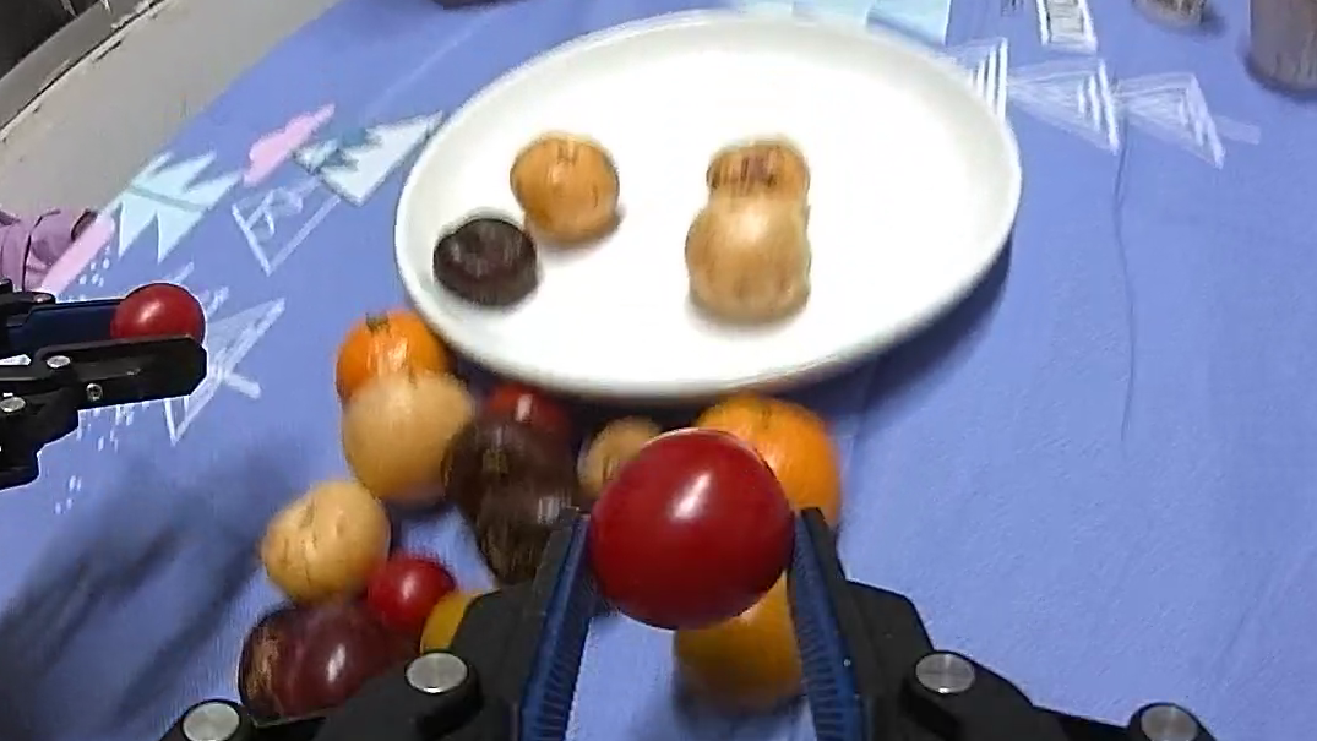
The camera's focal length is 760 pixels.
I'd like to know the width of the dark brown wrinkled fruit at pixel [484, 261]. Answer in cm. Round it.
4 centimeters
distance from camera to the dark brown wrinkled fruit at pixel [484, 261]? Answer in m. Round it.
0.27 meters
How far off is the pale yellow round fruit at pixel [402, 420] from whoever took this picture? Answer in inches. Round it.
9 inches
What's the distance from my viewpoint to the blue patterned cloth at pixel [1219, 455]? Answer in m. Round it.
0.20 meters
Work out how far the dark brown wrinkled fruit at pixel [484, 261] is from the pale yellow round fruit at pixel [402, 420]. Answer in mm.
80 millimeters
